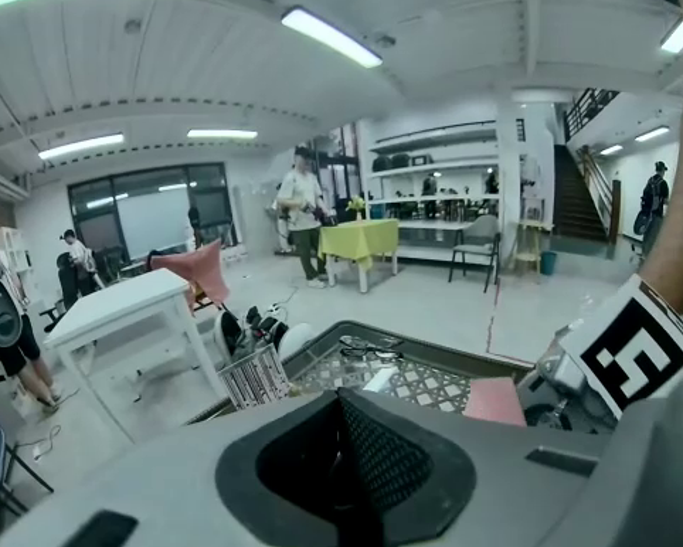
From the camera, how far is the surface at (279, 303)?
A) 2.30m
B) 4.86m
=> A)
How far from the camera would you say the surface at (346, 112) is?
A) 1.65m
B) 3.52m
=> B)
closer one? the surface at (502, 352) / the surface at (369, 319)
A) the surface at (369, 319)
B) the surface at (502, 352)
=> B)
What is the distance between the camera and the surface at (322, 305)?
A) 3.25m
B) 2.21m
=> B)
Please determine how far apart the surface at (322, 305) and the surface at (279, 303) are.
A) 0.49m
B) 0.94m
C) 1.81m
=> A)
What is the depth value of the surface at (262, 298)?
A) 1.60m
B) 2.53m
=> B)
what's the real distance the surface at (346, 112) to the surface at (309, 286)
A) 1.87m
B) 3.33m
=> B)
